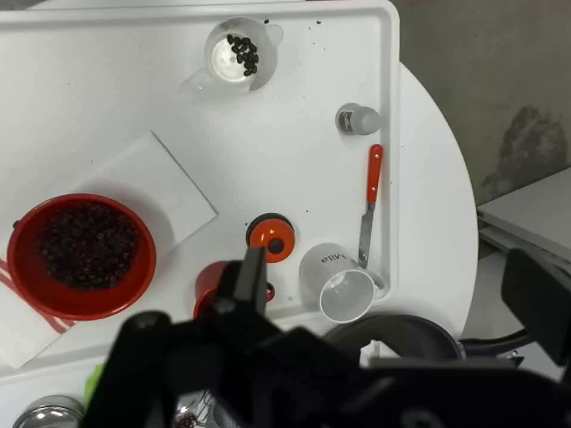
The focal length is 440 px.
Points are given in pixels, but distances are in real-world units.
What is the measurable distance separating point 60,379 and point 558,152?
1.67 meters

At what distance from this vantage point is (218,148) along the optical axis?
58.7 cm

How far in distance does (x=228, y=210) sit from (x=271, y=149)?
104mm

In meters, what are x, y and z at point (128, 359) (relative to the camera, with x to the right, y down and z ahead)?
(-0.033, 0.031, 0.094)

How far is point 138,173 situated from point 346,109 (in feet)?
0.95

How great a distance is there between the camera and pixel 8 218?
554mm

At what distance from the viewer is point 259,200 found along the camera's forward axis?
0.62m

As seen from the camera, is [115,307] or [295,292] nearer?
[115,307]

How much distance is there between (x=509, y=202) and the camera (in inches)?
58.24

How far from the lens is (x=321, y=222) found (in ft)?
2.12

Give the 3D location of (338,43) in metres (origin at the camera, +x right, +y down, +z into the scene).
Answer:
(0.070, -0.228, 0.580)

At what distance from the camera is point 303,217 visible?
638mm

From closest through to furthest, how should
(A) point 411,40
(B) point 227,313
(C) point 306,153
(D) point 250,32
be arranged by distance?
1. (B) point 227,313
2. (D) point 250,32
3. (C) point 306,153
4. (A) point 411,40

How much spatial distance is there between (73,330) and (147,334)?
0.59m

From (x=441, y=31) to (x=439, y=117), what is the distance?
0.85m

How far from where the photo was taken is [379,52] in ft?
1.95

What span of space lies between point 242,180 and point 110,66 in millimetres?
212

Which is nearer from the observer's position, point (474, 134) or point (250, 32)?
point (250, 32)

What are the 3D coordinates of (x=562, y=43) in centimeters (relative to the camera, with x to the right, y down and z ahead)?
(93.1, -57.2, 143.4)

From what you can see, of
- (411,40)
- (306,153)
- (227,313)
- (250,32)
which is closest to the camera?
(227,313)

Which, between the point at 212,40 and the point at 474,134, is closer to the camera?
the point at 212,40

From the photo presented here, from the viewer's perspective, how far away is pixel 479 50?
137.2 centimetres

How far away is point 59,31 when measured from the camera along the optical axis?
514 millimetres
